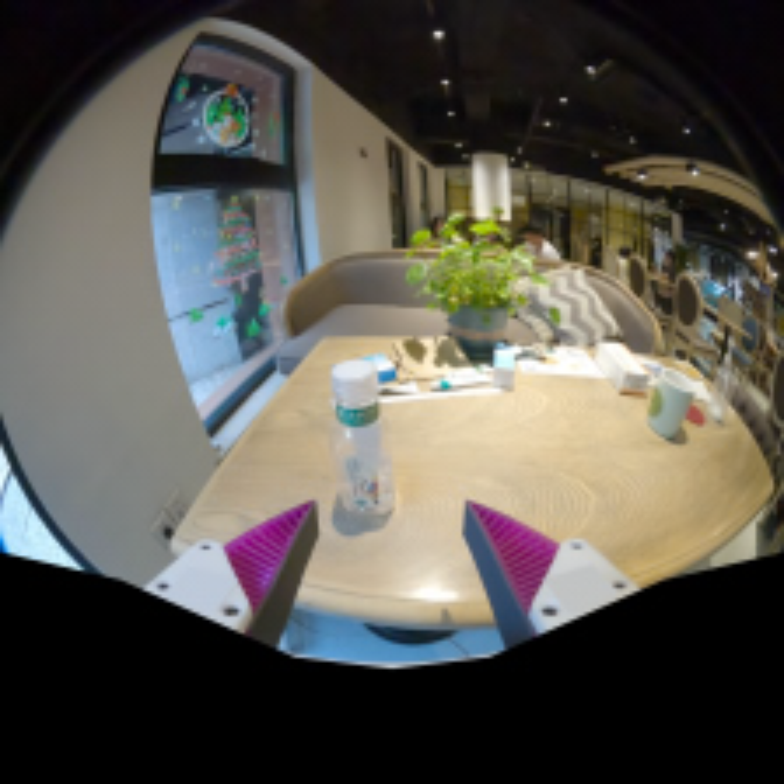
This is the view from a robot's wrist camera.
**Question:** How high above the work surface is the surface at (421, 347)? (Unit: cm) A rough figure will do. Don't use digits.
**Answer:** four centimetres

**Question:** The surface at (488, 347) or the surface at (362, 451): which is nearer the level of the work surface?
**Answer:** the surface at (488, 347)

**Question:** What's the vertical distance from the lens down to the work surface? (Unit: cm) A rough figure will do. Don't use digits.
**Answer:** twenty-eight centimetres

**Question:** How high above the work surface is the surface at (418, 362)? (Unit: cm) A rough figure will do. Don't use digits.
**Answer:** two centimetres

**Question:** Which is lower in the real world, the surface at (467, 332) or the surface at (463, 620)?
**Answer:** the surface at (463, 620)

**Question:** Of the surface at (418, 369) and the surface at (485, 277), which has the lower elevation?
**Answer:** the surface at (418, 369)

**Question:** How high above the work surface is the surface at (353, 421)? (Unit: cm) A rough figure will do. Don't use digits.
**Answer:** twelve centimetres

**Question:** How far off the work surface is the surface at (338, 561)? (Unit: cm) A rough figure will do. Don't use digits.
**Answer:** zero centimetres

